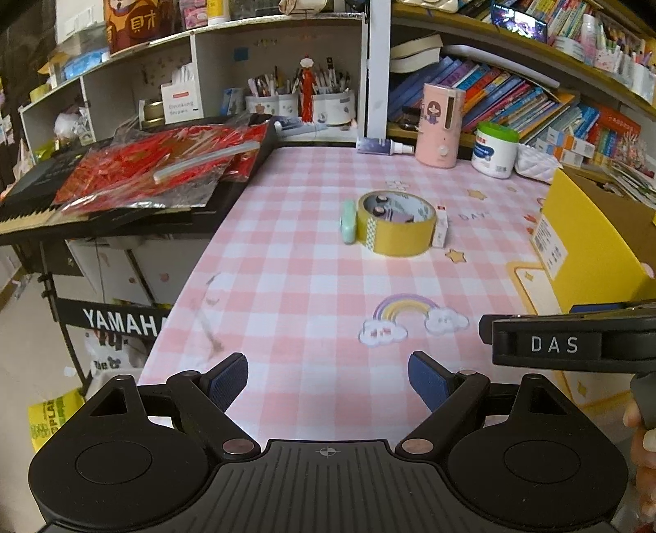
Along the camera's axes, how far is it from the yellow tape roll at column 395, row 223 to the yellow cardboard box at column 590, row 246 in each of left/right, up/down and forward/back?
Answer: 19.7 centimeters to the right; 2.4 centimeters down; 8.4 centimeters back.
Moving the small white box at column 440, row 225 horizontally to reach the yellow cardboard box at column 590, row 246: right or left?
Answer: Right.
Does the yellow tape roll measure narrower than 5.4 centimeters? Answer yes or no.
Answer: No.
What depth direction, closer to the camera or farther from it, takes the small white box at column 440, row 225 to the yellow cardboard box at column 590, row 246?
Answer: Closer.
